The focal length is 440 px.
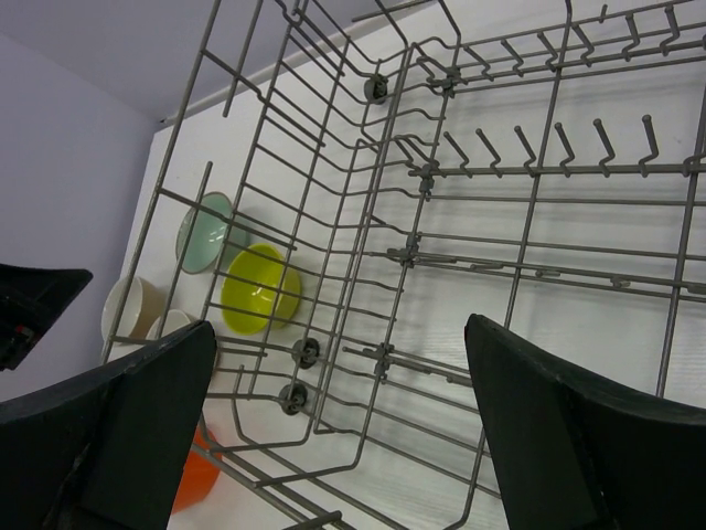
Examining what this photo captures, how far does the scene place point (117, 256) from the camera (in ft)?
2.856

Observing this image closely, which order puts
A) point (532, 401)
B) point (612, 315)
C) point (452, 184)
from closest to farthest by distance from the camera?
point (532, 401) → point (612, 315) → point (452, 184)

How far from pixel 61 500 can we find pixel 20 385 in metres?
0.850

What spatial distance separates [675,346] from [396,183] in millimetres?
291

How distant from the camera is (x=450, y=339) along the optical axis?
39.9 cm

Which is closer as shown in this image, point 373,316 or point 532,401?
point 532,401

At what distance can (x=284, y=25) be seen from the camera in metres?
0.664

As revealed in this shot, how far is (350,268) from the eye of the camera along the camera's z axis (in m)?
0.478

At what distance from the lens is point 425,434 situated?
1.302ft

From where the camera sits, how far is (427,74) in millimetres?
489

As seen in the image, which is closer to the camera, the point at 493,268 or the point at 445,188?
the point at 493,268

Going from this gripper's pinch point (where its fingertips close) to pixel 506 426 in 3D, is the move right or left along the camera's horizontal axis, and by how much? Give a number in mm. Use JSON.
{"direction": "right", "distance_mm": 43}

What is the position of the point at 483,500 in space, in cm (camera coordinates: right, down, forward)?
(10.6, 19.1, 35.5)

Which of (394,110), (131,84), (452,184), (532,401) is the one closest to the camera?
(532,401)

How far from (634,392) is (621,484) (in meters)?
0.023

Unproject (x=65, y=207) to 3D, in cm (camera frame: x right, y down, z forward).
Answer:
(-53.7, -11.3, 80.0)

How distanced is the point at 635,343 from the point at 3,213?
90.7cm

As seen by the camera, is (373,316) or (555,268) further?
(373,316)

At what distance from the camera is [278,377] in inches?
20.73

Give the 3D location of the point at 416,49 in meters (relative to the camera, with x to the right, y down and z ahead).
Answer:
(0.070, -0.248, 0.492)

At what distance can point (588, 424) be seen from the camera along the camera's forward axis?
71mm

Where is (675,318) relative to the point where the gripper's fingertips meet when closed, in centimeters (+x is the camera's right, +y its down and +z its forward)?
(22.3, 1.5, 14.4)

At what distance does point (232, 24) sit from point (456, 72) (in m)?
0.408

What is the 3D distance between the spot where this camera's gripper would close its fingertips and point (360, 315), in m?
0.320

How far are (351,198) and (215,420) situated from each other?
13.34 inches

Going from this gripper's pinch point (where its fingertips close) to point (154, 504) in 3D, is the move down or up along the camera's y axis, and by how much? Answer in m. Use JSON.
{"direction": "down", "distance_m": 0.038}

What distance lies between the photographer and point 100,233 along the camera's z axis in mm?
849
